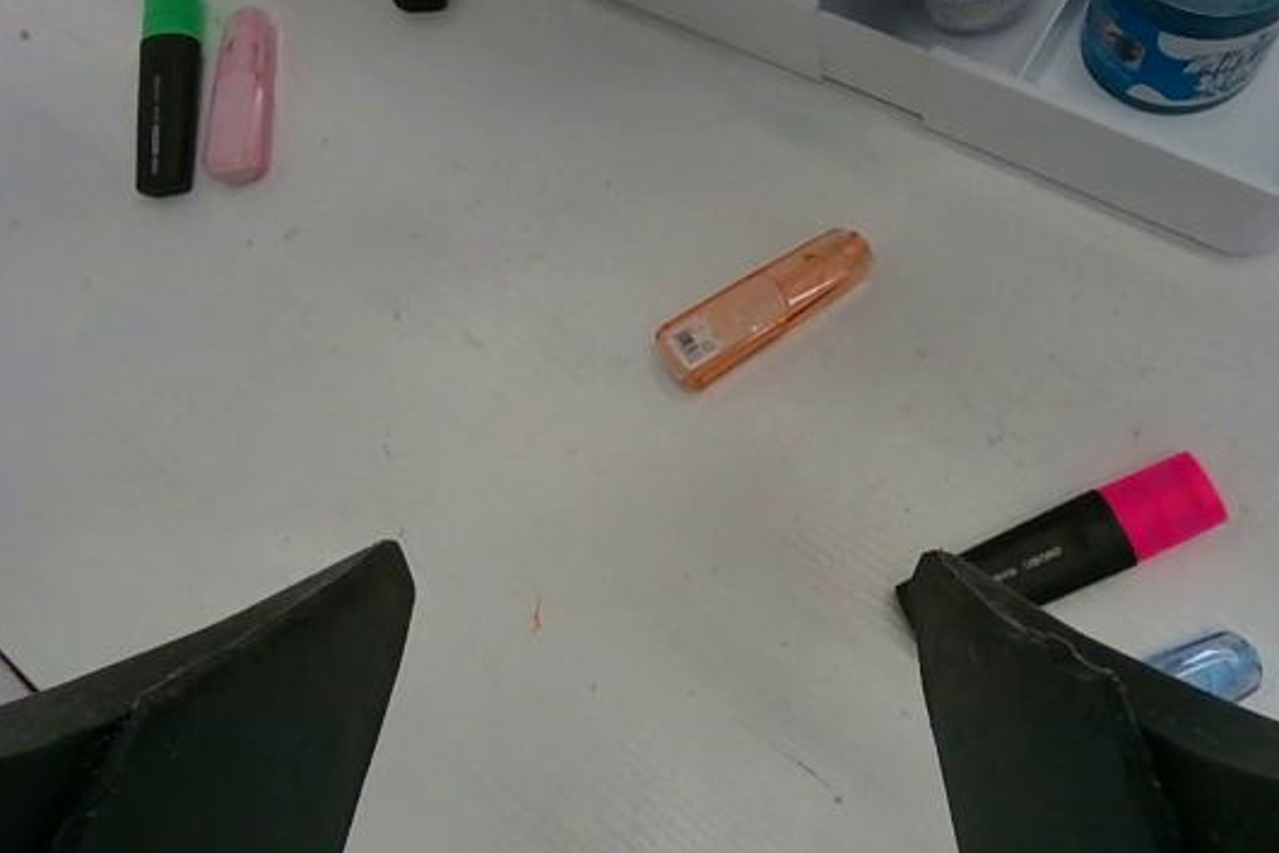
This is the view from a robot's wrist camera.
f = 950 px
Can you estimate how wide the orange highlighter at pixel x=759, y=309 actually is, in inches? Around 1.0 in
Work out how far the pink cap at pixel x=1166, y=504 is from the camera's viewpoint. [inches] Around 11.7 in
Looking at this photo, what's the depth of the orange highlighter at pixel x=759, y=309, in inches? Around 13.4 in
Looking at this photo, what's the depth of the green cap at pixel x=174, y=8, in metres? Around 0.422 m
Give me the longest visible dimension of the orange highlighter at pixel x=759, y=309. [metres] Around 0.087 m
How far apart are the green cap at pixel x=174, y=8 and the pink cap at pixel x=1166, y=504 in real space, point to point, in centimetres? Around 46.1 cm
